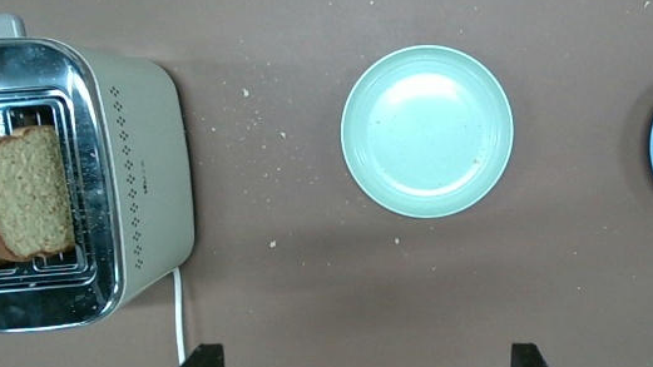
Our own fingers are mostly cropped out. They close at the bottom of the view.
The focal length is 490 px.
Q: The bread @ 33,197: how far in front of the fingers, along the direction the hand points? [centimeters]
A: 22.9 centimeters
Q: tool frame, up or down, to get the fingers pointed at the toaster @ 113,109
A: up
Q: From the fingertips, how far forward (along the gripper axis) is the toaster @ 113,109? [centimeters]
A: 26.7 centimeters
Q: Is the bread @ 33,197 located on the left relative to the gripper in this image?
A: yep
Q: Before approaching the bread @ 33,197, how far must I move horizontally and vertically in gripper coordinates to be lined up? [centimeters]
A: 28.9 centimeters to the left, 2.1 centimeters up
